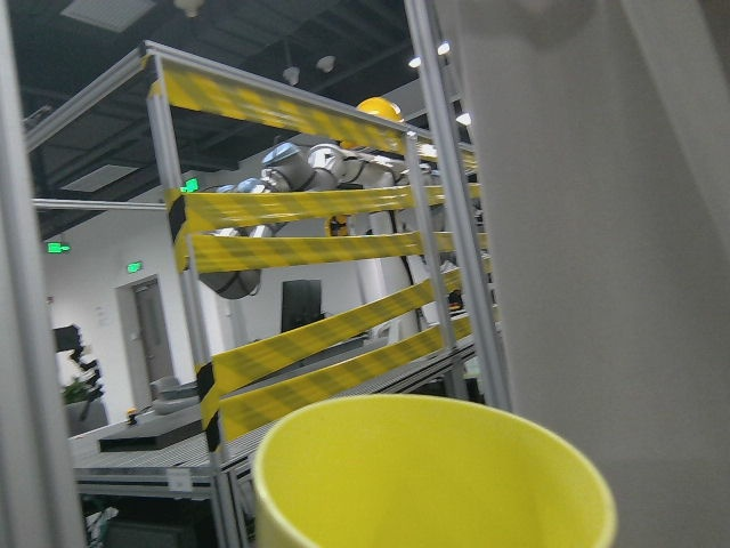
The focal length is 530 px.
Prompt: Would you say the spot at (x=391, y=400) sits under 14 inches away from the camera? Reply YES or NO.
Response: YES

